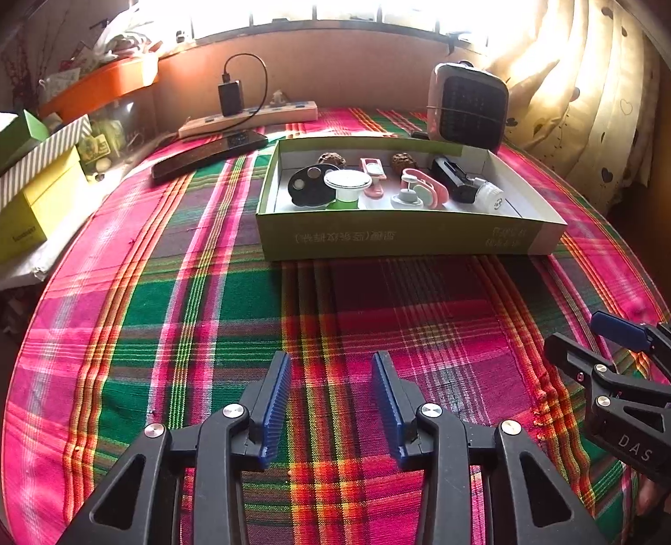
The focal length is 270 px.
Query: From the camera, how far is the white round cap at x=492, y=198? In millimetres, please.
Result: 202 millimeters.
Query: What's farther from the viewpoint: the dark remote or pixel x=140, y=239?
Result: The dark remote.
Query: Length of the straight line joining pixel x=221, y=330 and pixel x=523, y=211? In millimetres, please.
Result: 277 millimeters.
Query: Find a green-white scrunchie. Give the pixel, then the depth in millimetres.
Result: Not in this picture.
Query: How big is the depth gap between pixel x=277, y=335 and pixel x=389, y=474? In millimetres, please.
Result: 48 millimeters.
